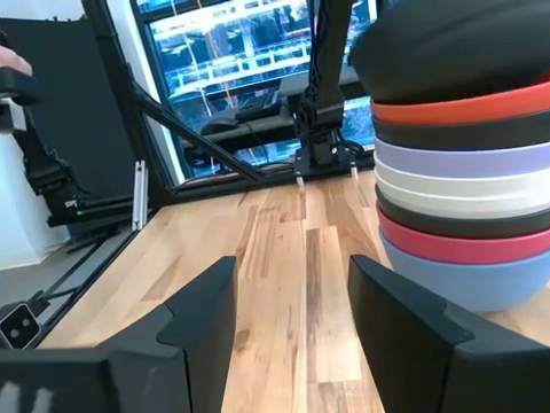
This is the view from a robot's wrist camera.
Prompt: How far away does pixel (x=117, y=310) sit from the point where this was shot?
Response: Approximately 45.4 cm.

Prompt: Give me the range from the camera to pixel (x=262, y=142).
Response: About 113.0 cm.

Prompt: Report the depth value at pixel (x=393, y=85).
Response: 25.2 cm.

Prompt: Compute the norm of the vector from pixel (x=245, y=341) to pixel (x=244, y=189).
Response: roughly 45.4 cm

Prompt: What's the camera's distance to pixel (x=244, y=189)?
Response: 77.9 cm or so.

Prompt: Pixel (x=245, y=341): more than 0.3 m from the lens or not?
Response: Yes

